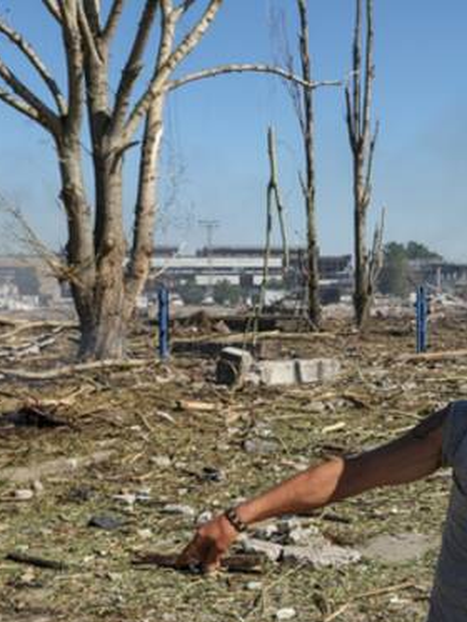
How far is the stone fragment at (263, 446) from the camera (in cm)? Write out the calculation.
Edge pixels: (243, 442), (278, 448)
True size ≈ 32.4 cm
Size in pixels = √((278 - 243)² + (448 - 442)²) = 36 px
Focal length ≈ 990 px
Distance = focal length · true size / size in pixels = 990 · 32.4 / 36 = 891.0 cm
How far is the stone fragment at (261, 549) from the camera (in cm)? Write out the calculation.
Edge pixels: (240, 541), (282, 554)
True size ≈ 25.3 cm
Size in pixels = √((282 - 240)² + (554 - 541)²) = 44 px
Distance = focal length · true size / size in pixels = 990 · 25.3 / 44 = 569.2 cm
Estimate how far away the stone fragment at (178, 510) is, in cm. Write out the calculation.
Edge pixels: (160, 508), (195, 512)
True size ≈ 24.0 cm
Size in pixels = √((195 - 160)² + (512 - 508)²) = 35 px
Distance = focal length · true size / size in pixels = 990 · 24.0 / 35 = 678.9 cm
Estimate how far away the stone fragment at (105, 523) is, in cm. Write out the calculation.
Edge pixels: (88, 519), (123, 525)
True size ≈ 23.2 cm
Size in pixels = √((123 - 88)² + (525 - 519)²) = 36 px
Distance = focal length · true size / size in pixels = 990 · 23.2 / 36 = 638.0 cm
